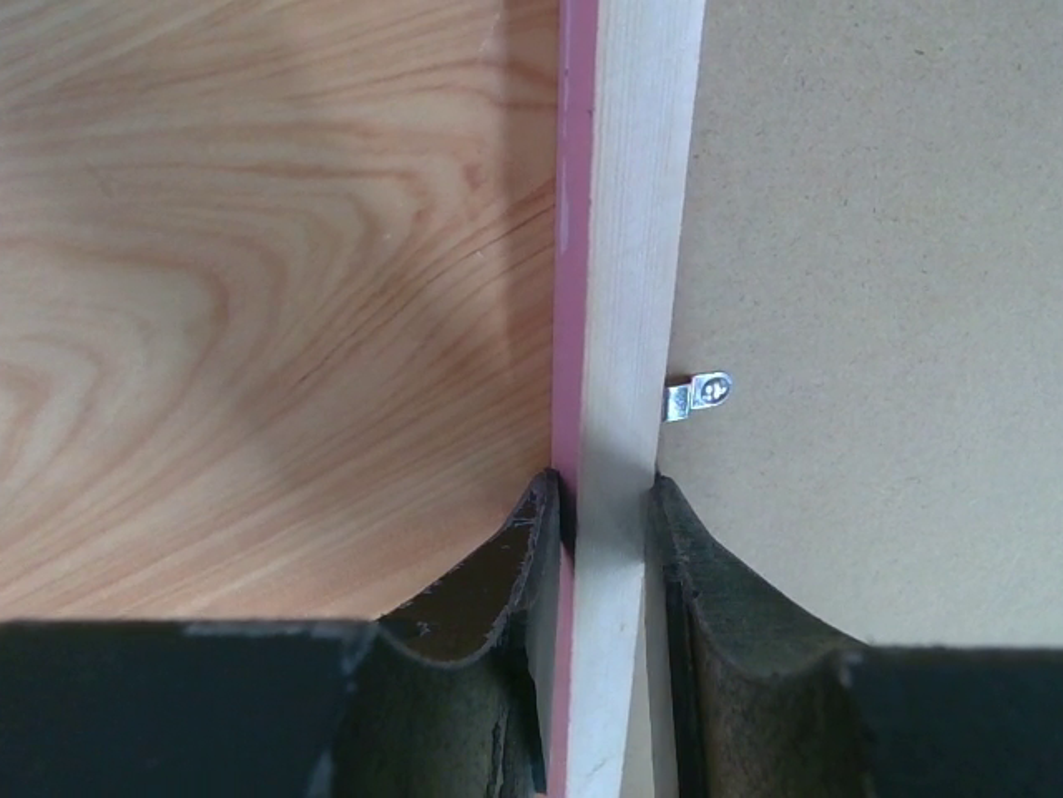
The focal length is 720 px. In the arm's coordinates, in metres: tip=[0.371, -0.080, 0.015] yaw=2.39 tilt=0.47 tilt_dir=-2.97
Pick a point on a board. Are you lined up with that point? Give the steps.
Board: pixel (225, 187)
Where the gripper would land: (606, 490)
Offset right in the picture ≈ -0.059 m
Offset up in the picture ≈ 0.064 m
Picture right, in the arm's axes = (cos(yaw), sin(yaw)) = (cos(2.39), sin(2.39)) = (-0.731, 0.683)
Picture up, in the arm's axes = (-sin(yaw), cos(yaw)) = (-0.683, -0.731)
Move = offset right × picture right + offset up × picture up = -0.059 × (-0.731, 0.683) + 0.064 × (-0.683, -0.731) = (-0.001, -0.087) m
New position = tip + move = (0.371, -0.080) + (-0.001, -0.087) = (0.370, -0.167) m
Distance to move = √((-0.001)² + (-0.087)²) = 0.087 m
Lined up (within 0.02 m)? 0.087 ≥ 0.02, so no
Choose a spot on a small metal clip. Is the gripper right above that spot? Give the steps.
Small metal clip: pixel (705, 389)
Where the gripper would land: (606, 490)
Offset right in the picture ≈ 0.023 m
Offset up in the picture ≈ 0.018 m
Picture right, in the arm's axes = (cos(yaw), sin(yaw)) = (cos(2.39), sin(2.39)) = (-0.731, 0.683)
Picture up, in the arm's axes = (-sin(yaw), cos(yaw)) = (-0.683, -0.731)
Move = offset right × picture right + offset up × picture up = 0.023 × (-0.731, 0.683) + 0.018 × (-0.683, -0.731) = (-0.029, 0.003) m
New position = tip + move = (0.371, -0.080) + (-0.029, 0.003) = (0.342, -0.077) m
Distance to move = √((-0.029)² + 0.003²) = 0.029 m
Lined up (within 0.02 m)? 0.029 ≥ 0.02, so no
